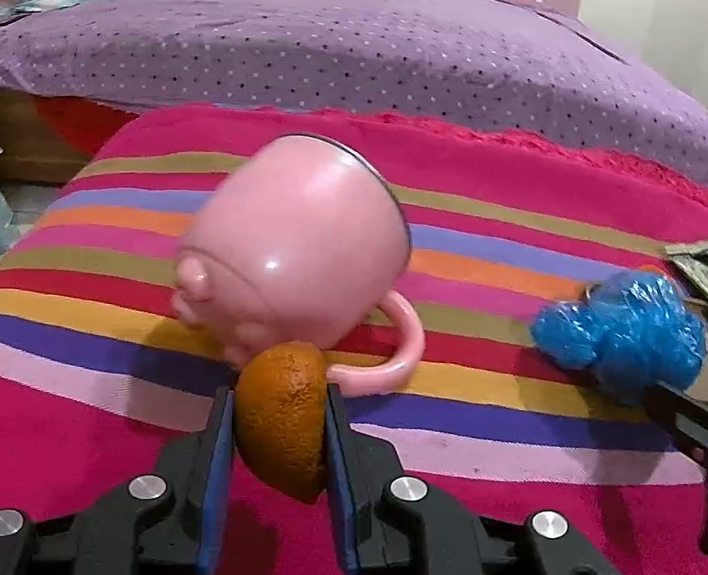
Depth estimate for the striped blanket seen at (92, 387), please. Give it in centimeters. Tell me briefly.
Approximately 15.7 centimeters.
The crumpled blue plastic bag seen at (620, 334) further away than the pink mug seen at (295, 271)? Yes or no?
Yes.
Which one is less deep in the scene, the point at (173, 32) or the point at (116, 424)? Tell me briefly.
The closer one is the point at (116, 424).
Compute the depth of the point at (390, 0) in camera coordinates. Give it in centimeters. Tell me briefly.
Close to 120.8 centimeters.
